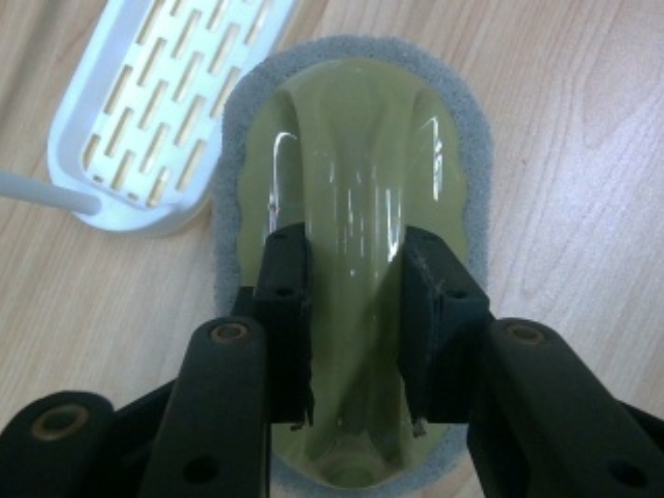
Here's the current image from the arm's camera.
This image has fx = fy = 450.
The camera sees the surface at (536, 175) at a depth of 16.9 centimeters.
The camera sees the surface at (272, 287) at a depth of 7.9 centimeters.
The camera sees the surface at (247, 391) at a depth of 6.0 centimeters.
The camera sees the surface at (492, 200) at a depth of 17.1 centimeters.
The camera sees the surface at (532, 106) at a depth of 17.0 centimeters.
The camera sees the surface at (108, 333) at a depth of 19.2 centimeters.
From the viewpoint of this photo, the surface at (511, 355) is 6.9 centimeters away.
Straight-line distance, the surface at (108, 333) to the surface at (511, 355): 17.7 centimeters.
